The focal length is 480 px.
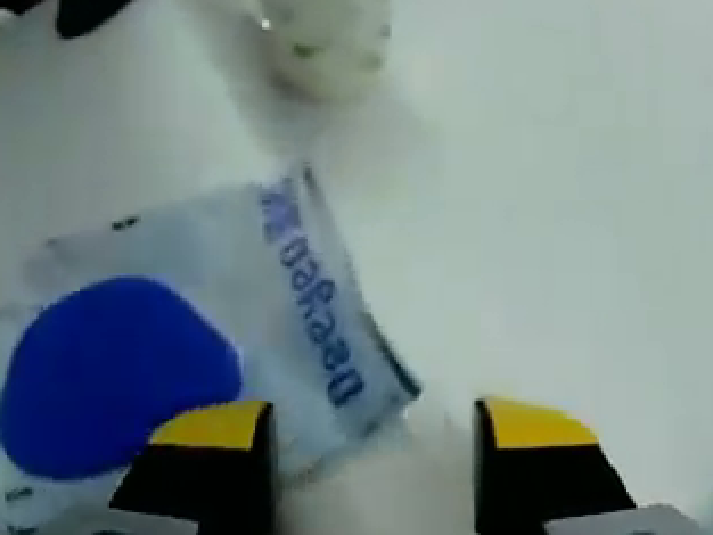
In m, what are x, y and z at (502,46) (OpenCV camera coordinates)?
(0.077, -0.113, 0.224)

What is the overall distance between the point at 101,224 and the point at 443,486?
0.597ft

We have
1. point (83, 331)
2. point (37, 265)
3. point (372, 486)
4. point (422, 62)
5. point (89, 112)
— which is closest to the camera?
point (372, 486)

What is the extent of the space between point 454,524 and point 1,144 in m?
0.332

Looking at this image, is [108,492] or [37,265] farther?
[37,265]

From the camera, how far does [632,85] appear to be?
0.201m

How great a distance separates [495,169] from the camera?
0.190 metres

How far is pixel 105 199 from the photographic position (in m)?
0.212

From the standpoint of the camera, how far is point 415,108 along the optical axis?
0.212 meters

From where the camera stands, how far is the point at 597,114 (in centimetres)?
19.5

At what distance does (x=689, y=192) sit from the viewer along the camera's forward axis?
0.169 metres

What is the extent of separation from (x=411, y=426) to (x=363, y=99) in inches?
5.87

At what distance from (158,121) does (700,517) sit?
297 mm

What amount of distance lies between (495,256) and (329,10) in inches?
4.42

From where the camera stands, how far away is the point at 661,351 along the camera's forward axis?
0.144m

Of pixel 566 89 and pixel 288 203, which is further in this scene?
pixel 566 89

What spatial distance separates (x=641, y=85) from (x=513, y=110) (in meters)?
0.074

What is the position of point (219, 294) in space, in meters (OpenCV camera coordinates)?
(-0.049, 0.011, 0.172)

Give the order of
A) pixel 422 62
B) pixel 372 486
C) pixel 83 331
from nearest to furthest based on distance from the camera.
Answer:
pixel 372 486 → pixel 83 331 → pixel 422 62

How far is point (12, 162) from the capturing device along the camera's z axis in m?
0.241

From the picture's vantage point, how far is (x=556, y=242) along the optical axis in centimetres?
17.0

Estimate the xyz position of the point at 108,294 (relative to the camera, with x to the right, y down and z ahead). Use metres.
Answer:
(-0.097, 0.014, 0.172)

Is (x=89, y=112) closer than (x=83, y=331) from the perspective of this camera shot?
No
